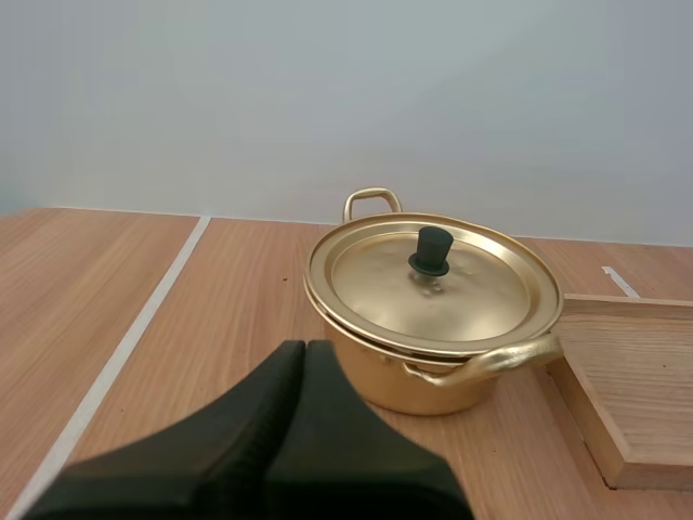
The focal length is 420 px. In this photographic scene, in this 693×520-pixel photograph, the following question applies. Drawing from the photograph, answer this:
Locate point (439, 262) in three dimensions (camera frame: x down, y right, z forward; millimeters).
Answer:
(3, 56, 278)

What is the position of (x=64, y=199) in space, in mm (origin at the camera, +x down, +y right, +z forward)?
(-68, -334, 480)

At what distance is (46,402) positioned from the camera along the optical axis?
0.860 ft

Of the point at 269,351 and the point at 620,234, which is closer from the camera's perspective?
the point at 269,351

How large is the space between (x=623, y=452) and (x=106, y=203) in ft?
1.75

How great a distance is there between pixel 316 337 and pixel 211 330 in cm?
8.3

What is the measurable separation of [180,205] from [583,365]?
434 millimetres

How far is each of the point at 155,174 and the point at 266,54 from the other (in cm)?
18.3

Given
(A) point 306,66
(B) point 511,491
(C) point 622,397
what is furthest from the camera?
(A) point 306,66

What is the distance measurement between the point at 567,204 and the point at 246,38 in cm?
38.8

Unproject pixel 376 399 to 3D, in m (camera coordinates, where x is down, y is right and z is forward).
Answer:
(0.091, 0.014, 0.272)

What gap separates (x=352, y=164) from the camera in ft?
1.51

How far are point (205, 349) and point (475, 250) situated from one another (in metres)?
0.22

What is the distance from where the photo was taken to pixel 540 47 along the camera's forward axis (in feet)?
1.30

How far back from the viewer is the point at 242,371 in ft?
0.97

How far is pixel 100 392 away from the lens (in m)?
0.27

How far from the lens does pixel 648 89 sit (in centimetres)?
41.7

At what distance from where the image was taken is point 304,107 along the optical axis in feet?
1.40

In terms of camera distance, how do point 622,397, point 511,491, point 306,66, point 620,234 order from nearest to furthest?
point 511,491 < point 622,397 < point 306,66 < point 620,234

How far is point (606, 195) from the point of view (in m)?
0.48

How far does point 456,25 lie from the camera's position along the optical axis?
15.20 inches

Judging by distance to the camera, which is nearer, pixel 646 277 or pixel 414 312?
pixel 414 312

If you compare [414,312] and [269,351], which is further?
[269,351]
